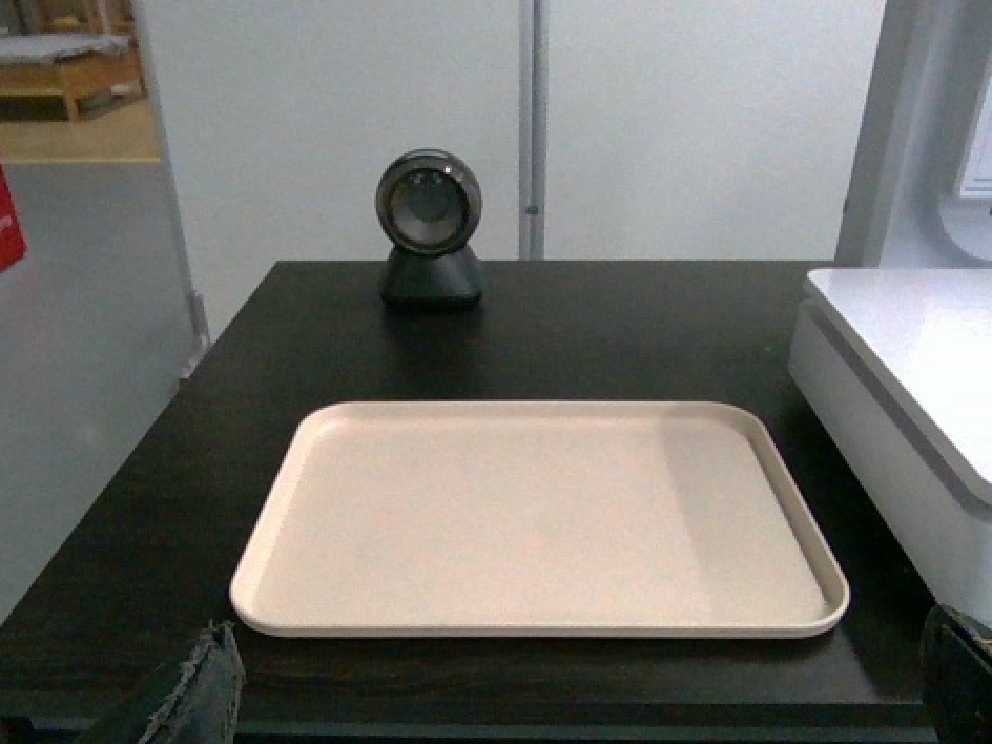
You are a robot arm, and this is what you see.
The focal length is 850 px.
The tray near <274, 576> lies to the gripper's left.
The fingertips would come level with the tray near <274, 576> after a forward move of 27.4cm.
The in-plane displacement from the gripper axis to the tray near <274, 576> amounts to 12.8cm left and 21.6cm down.
